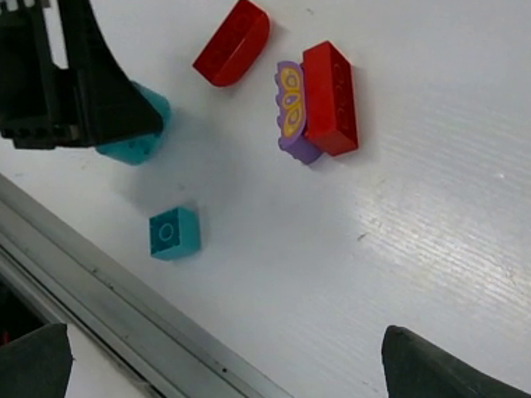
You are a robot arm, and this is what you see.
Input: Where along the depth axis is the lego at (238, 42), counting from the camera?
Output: 15.9 in
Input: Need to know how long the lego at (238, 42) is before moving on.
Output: 2.5 in
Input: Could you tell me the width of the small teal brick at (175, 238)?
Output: 1.5 in
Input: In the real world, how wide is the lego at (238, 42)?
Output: 1.4 in
